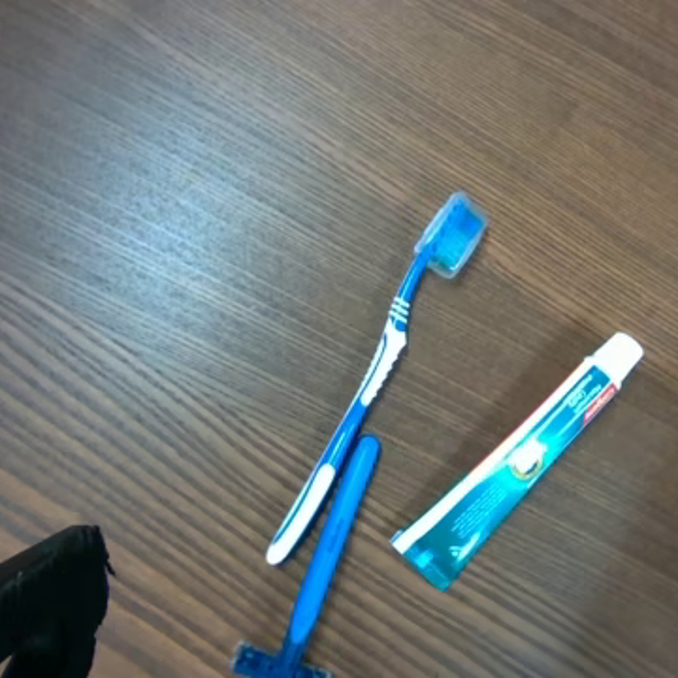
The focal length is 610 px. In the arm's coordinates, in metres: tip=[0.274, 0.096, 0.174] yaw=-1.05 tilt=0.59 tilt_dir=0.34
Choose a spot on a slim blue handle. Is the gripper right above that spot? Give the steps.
Slim blue handle: at (338, 526)
Going straight down, the gripper lands at: (351, 466)
Gap right in the picture ≈ -0.005 m
Gap up in the picture ≈ -0.025 m
Picture right, in the arm's axes = (cos(yaw), sin(yaw)) = (cos(-1.05), sin(-1.05)) = (0.498, -0.867)
Picture up, in the arm's axes = (-sin(yaw), cos(yaw)) = (0.867, 0.498)
Move = gap right × picture right + gap up × picture up = -0.005 × (0.498, -0.867) + (-0.025) × (0.867, 0.498) = (-0.024, -0.008) m
Goal = tip + move = (0.274, 0.096) + (-0.024, -0.008) = (0.250, 0.088) m
Length of the move = √((-0.024)² + (-0.008)²) = 0.025 m
Lined up (within 0.02 m)? 0.025 ≥ 0.02, so no
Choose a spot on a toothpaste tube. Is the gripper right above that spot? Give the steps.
Toothpaste tube: at (437, 545)
Going straight down, the gripper lands at: (351, 466)
Gap right in the picture ≈ 0.040 m
Gap up in the picture ≈ -0.035 m
Picture right, in the arm's axes = (cos(yaw), sin(yaw)) = (cos(-1.05), sin(-1.05)) = (0.498, -0.867)
Picture up, in the arm's axes = (-sin(yaw), cos(yaw)) = (0.867, 0.498)
Move = gap right × picture right + gap up × picture up = 0.040 × (0.498, -0.867) + (-0.035) × (0.867, 0.498) = (-0.010, -0.052) m
Goal = tip + move = (0.274, 0.096) + (-0.010, -0.052) = (0.264, 0.044) m
Length of the move = √((-0.010)² + (-0.052)²) = 0.053 m
Lined up (within 0.02 m)? 0.053 ≥ 0.02, so no
